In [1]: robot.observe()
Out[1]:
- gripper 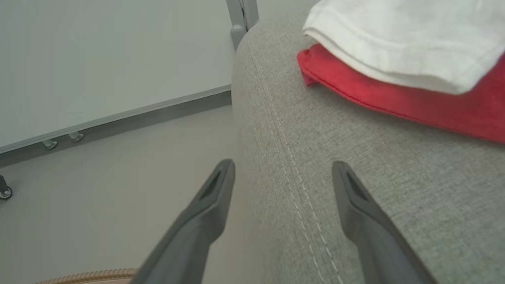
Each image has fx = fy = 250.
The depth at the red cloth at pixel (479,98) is nine centimetres.
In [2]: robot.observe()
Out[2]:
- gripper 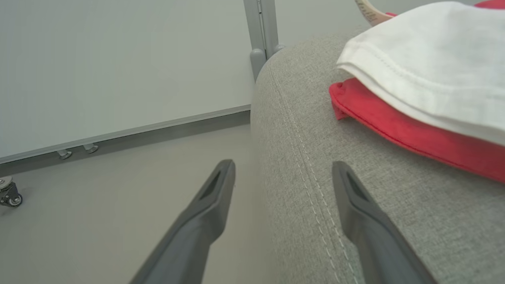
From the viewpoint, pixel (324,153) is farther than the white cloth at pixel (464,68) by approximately five centimetres.
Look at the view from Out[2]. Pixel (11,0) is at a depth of fifty-five centimetres.
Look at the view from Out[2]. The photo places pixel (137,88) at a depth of seventy centimetres.
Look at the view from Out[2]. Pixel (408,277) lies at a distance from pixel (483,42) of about twelve centimetres.
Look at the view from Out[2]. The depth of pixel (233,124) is eighty-three centimetres.
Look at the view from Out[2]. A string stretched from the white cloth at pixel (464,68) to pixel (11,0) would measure eighty-one centimetres.
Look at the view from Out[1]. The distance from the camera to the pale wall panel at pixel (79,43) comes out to sixty-three centimetres.
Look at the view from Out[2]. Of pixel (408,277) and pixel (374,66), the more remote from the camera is pixel (374,66).
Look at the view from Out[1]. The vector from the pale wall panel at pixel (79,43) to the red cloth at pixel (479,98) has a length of seventy-eight centimetres.
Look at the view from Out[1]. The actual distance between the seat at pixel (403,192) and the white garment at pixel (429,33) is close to seven centimetres.
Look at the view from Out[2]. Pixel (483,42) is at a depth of eleven centimetres.
